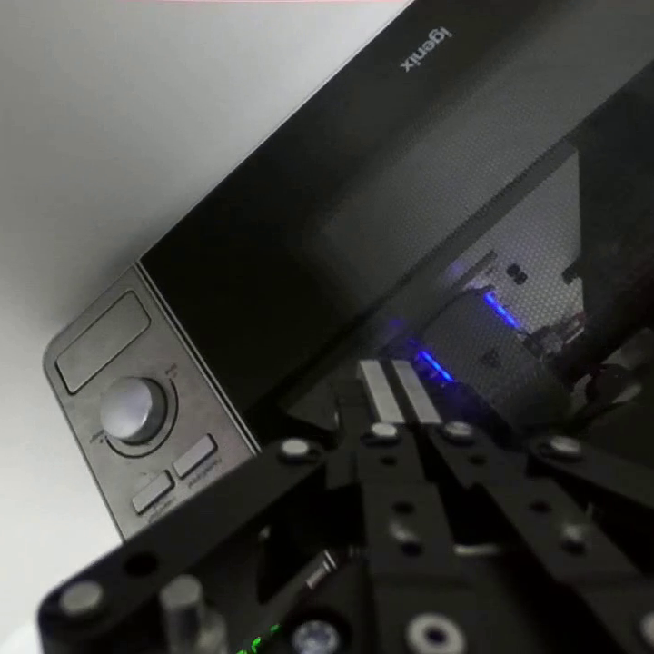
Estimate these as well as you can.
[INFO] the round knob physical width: 1.3 in
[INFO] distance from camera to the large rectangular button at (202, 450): 11.1 in
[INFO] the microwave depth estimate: 10.1 in
